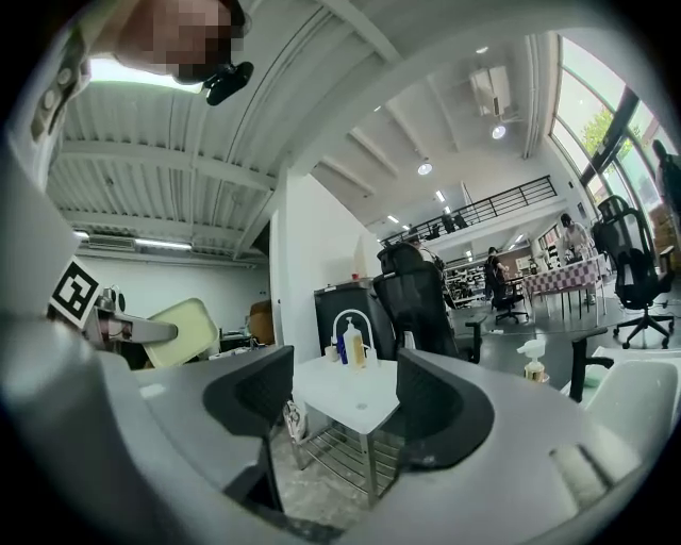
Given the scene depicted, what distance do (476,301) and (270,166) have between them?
21.946 ft

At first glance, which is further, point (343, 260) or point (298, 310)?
point (343, 260)

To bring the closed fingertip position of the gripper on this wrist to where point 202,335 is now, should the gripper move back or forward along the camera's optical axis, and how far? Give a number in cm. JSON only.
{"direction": "forward", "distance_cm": 8.8}

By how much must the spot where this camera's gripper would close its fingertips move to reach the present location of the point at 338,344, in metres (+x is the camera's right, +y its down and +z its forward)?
(-0.021, 0.416, 0.845)

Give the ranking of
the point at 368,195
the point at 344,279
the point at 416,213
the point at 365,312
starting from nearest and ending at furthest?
the point at 365,312 < the point at 344,279 < the point at 416,213 < the point at 368,195

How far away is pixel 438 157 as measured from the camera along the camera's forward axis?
484.6 cm

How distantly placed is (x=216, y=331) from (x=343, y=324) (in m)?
1.085

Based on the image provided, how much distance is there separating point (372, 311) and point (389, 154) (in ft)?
20.363

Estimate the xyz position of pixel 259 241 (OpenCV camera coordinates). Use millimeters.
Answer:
(-1775, -596, 3139)

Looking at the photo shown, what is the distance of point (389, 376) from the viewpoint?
67.3cm

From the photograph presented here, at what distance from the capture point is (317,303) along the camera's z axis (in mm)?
1406

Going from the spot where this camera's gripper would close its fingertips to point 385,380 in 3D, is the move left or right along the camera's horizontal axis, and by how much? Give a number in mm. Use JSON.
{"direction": "right", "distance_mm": 202}

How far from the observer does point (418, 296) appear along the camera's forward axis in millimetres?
819

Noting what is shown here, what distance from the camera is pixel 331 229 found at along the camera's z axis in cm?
302.4

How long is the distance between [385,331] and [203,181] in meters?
2.802

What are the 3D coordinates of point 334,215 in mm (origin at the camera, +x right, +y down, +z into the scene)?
(-181, -1115, 3234)

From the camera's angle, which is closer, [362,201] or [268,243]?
[268,243]

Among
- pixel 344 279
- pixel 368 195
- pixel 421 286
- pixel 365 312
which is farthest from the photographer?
pixel 368 195

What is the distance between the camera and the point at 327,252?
274.2cm

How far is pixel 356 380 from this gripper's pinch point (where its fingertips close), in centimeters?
77.1

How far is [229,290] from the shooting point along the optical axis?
144.38 inches

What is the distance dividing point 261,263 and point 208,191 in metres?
2.596

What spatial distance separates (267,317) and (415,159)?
276.32 inches

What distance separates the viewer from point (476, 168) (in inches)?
163.56

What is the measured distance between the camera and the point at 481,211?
4256mm

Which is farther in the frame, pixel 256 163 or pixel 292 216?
pixel 256 163

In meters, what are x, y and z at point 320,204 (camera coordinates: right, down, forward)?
(-0.442, -1.262, 3.009)
